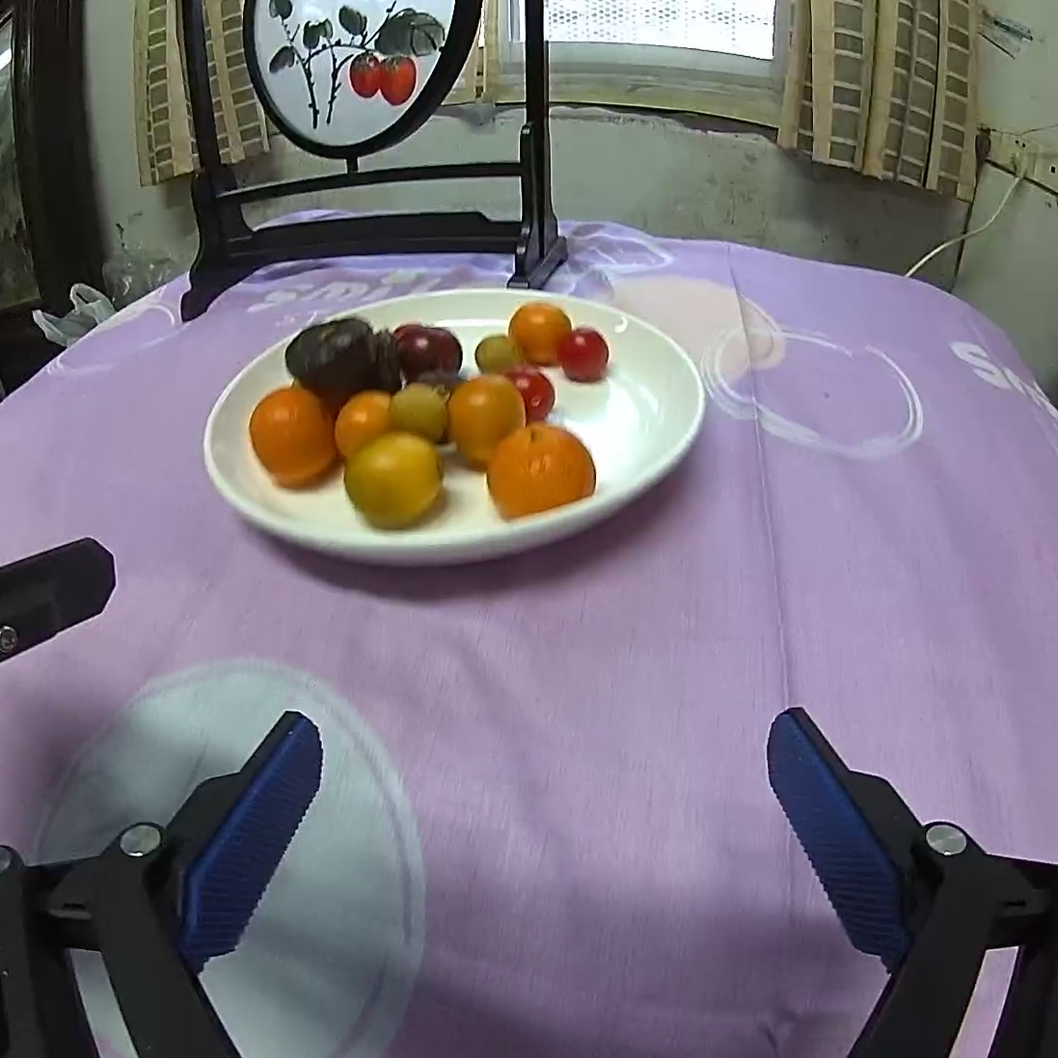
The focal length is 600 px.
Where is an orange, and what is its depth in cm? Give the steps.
Position in the image: (540, 468)
Opposite edges: (487, 485), (588, 451)
Size in the image = sqrt((588 - 487)**2 + (485 - 451)**2) = 107 px
Physical size ~ 4.2 cm
Distance from the camera = focal length * physical size / size in the image = 600 * 4.2 / 107 = 23.6 cm
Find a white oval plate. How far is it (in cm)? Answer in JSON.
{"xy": [637, 420], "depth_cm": 30.1}
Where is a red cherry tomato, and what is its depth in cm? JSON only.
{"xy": [583, 350], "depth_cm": 32.0}
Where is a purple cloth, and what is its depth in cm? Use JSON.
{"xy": [882, 542], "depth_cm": 23.8}
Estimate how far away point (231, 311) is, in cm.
45.2
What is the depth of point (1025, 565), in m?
0.224
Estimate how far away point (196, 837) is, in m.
0.068
